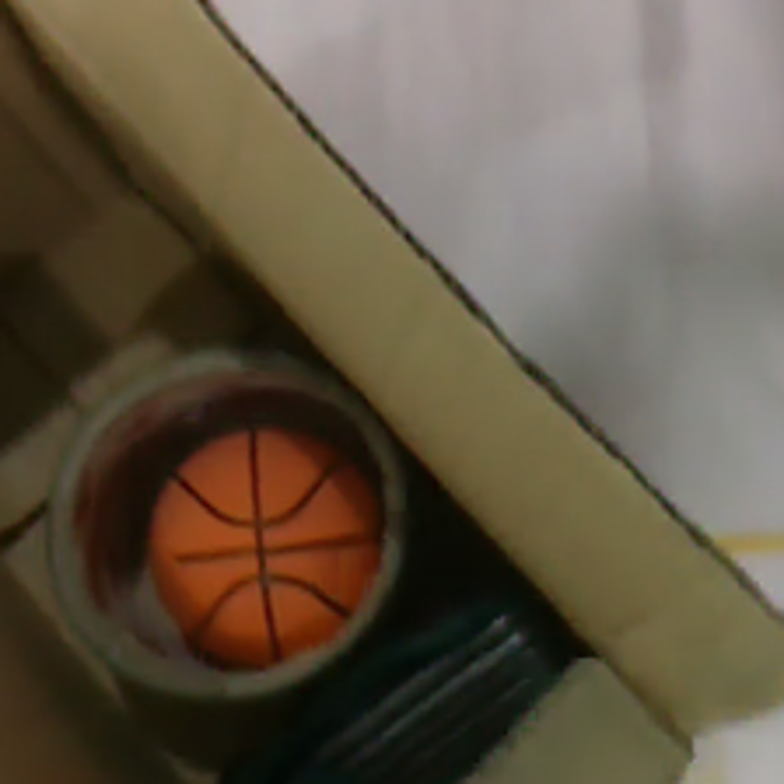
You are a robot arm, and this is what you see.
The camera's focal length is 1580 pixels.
Question: is the orange ball too wide for a gripper opening of 1 inch?
Options: No | Yes
Answer: Yes

Question: Which way must the orange ball move to be centred horizontally in the photo, right or left?
Options: right | left
Answer: right

